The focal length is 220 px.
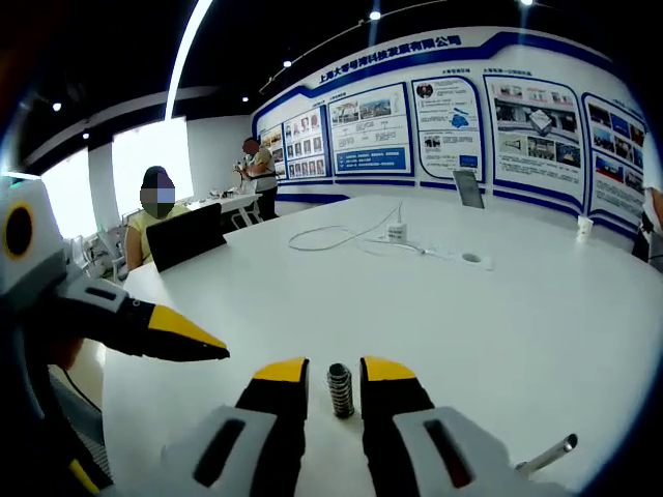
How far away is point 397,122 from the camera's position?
76.71 inches

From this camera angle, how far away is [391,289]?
0.979 ft

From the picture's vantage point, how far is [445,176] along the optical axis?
72.26 inches

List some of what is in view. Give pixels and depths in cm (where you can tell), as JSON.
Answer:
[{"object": "laptop", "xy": [186, 237], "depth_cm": 47.8}, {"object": "small grey coil spring", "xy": [340, 388], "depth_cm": 11.8}, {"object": "metal pin", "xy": [548, 454]}]

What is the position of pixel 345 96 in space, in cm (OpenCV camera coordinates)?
(12.9, -202.6, 222.7)

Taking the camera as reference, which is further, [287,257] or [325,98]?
[325,98]

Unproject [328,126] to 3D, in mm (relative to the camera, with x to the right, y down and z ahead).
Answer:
(-88, -1771, 2607)

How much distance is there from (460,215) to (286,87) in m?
3.745

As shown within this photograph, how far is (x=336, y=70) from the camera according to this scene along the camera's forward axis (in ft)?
6.952

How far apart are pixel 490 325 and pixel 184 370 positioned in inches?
13.68

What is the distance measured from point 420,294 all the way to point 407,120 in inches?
88.14

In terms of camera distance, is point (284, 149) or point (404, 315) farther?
point (284, 149)

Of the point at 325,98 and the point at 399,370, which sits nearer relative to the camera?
the point at 399,370

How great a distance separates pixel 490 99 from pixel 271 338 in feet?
7.418

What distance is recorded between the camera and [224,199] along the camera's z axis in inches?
87.83

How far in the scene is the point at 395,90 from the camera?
1.771 metres

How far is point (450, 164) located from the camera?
1.748 metres

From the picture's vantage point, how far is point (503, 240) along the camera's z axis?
1.409 ft
